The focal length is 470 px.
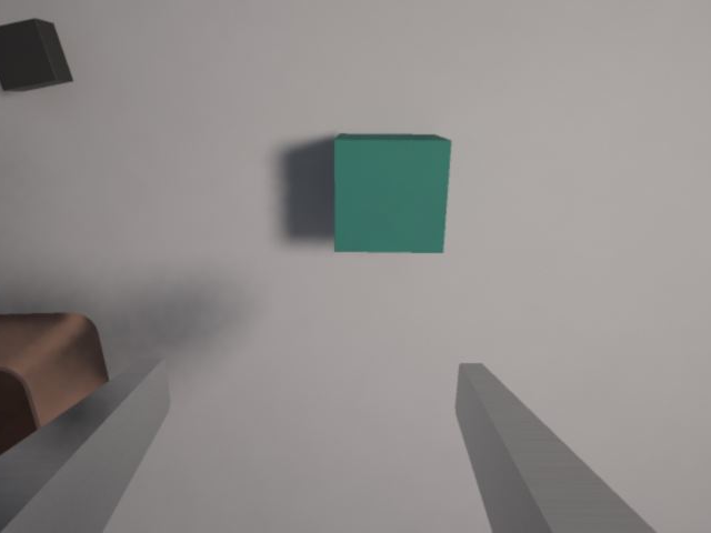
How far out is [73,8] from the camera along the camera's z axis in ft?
0.817

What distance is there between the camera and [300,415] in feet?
1.085

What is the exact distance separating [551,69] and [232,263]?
0.217m

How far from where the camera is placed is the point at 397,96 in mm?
261

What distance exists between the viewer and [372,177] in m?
0.222

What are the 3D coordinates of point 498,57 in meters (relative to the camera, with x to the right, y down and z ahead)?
(0.078, -0.114, 0.254)

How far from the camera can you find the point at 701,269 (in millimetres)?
292

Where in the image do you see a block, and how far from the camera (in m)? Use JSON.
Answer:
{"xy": [390, 192], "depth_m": 0.224}

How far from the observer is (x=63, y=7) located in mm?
249

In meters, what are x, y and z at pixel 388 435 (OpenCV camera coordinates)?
(0.024, 0.122, 0.335)

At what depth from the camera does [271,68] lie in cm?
25.7

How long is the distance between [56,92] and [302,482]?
30.5 cm

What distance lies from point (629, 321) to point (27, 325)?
0.383m

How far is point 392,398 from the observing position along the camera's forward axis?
0.325 meters

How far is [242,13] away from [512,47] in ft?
0.480
